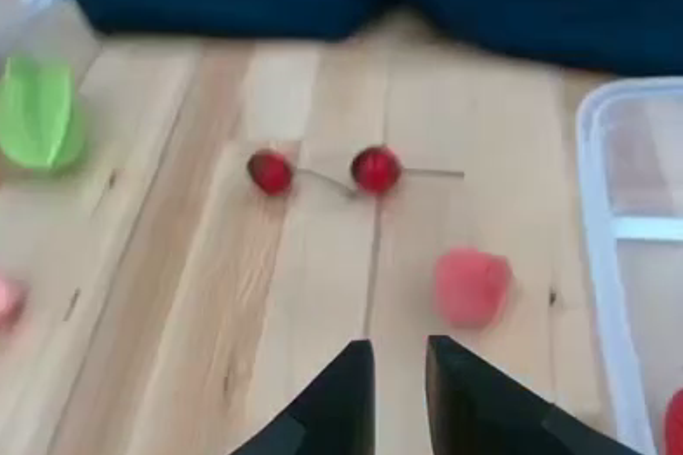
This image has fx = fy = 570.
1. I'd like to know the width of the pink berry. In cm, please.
about 2.9 cm
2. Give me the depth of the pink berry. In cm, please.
about 22.1 cm
